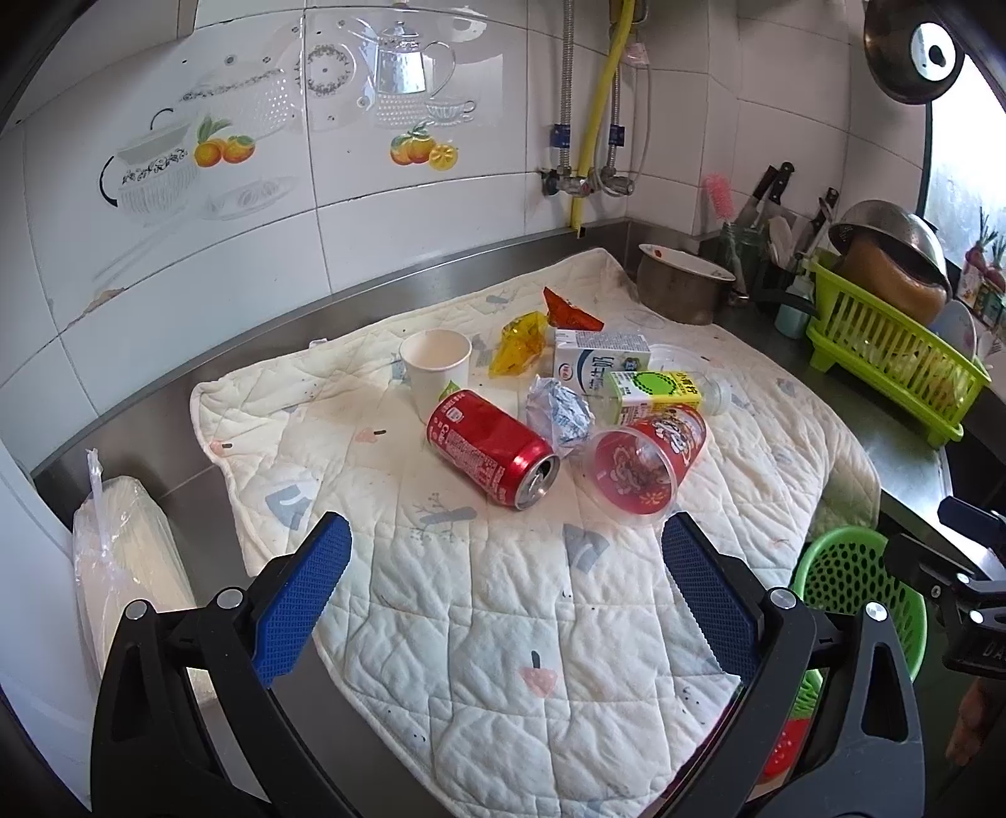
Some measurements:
What's the end-to-end length of the red soda can at (x=476, y=435)? Tell me briefly.
About 119 millimeters.
Would you say the red soda can at (x=476, y=435) is wider than 40 millimeters? (yes/no)
Yes.
Work out whether the white quilted cloth or the red soda can at (x=476, y=435) is the more distant one. Tell me briefly.
The red soda can, by depth.
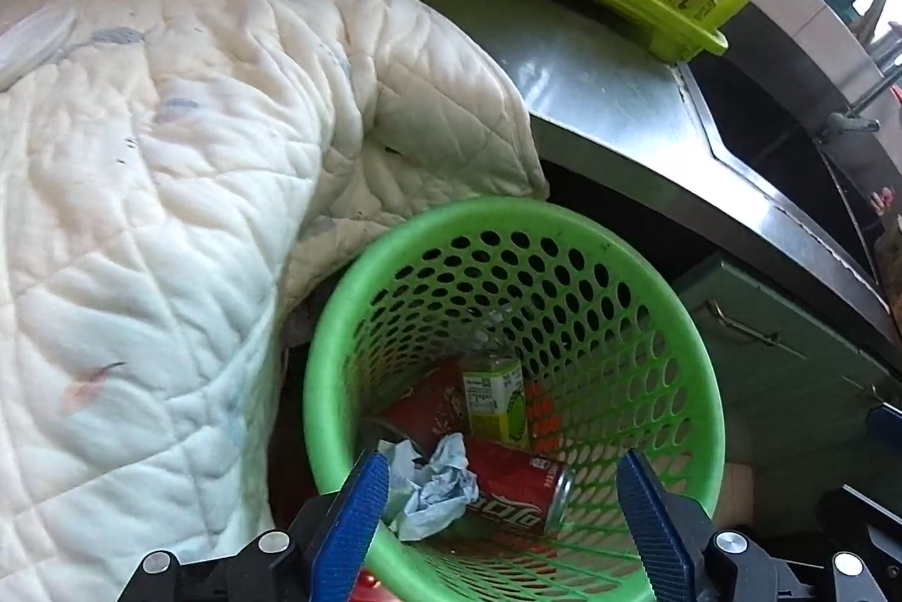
Work out whether the red soda can at (x=524, y=488) or the white quilted cloth is the more distant one. Tell me briefly.
The red soda can, by depth.
